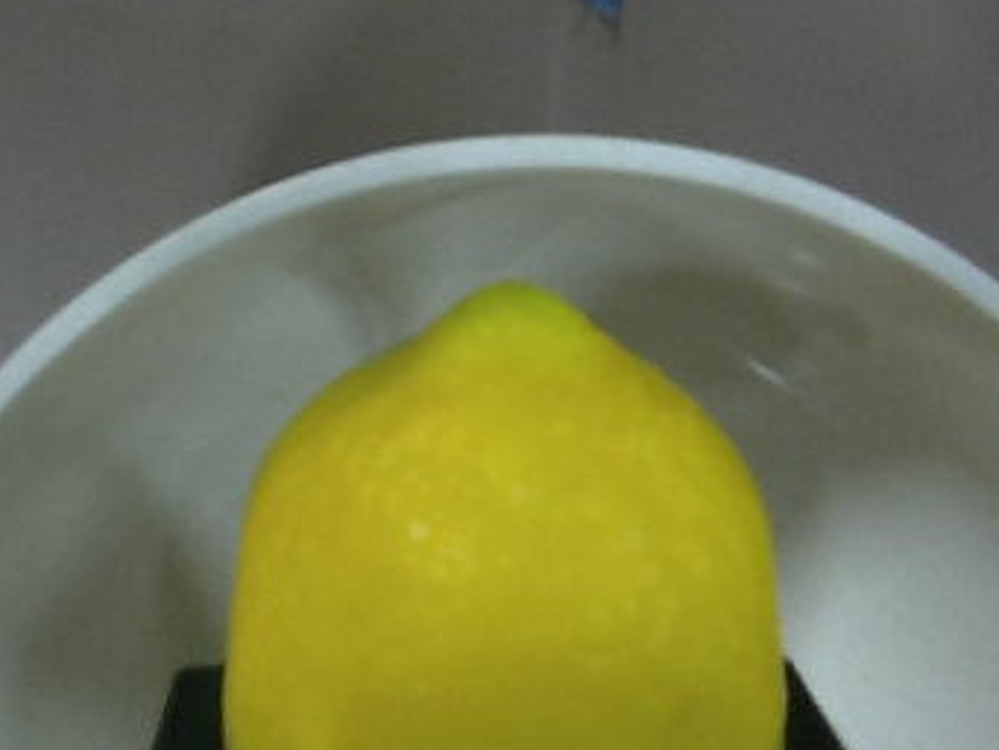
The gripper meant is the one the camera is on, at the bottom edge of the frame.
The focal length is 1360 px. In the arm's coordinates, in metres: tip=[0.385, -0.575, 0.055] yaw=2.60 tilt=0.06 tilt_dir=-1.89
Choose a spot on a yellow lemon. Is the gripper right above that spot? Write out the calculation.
Yellow lemon: at (511, 654)
Where the gripper would land: (479, 737)
Gap right in the picture ≈ 0.002 m
Gap up in the picture ≈ 0.022 m
Picture right, in the arm's axes = (cos(yaw), sin(yaw)) = (cos(2.60), sin(2.60)) = (-0.857, 0.516)
Picture up, in the arm's axes = (-sin(yaw), cos(yaw)) = (-0.516, -0.857)
Move = gap right × picture right + gap up × picture up = 0.002 × (-0.857, 0.516) + 0.022 × (-0.516, -0.857) = (-0.013, -0.018) m
New position = tip + move = (0.385, -0.575) + (-0.013, -0.018) = (0.372, -0.593) m
Distance to move = √((-0.013)² + (-0.018)²) = 0.022 m
Lined up (within 0.02 m)? 0.022 ≥ 0.02, so no
